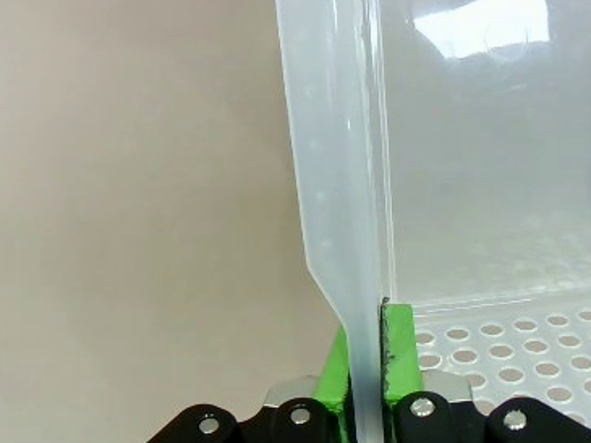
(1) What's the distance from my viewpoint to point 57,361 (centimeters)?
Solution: 29.7 centimeters, roughly.
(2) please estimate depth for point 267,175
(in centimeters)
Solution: I'd say 22.7 centimeters.
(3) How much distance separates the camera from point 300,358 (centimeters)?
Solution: That's 26.5 centimeters.
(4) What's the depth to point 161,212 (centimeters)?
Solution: Roughly 24.2 centimeters.
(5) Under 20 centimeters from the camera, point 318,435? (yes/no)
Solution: Yes
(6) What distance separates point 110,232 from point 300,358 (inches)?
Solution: I get 4.0 inches.
